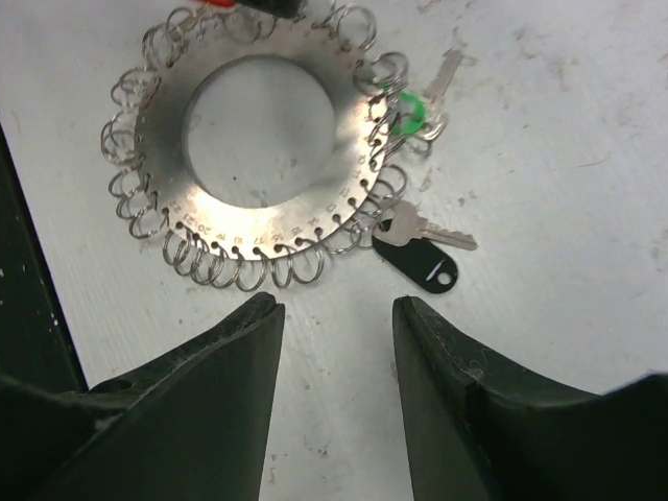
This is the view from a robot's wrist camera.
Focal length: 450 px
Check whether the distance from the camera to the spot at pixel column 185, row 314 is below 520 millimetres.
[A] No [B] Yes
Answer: [B] Yes
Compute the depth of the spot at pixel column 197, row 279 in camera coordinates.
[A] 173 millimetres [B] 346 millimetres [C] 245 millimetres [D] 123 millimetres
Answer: [C] 245 millimetres
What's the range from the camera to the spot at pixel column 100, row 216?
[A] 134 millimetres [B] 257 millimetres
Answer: [B] 257 millimetres
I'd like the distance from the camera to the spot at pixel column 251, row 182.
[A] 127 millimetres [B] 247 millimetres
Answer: [B] 247 millimetres
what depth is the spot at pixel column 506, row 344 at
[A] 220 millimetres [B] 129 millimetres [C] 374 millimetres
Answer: [A] 220 millimetres
